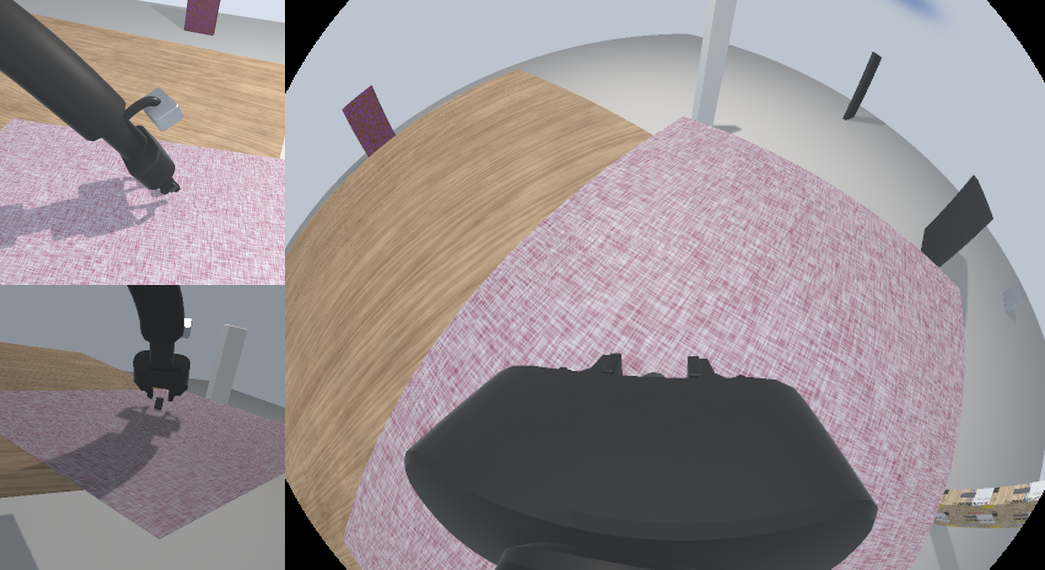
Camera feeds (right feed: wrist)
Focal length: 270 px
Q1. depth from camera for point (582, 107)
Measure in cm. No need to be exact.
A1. 31cm

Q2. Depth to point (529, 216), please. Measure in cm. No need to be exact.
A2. 20cm

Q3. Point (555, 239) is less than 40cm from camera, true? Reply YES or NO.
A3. YES

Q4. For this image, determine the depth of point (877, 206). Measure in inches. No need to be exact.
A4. 50in

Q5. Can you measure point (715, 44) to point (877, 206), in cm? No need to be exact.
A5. 135cm

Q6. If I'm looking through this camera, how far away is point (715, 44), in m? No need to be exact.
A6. 0.92m

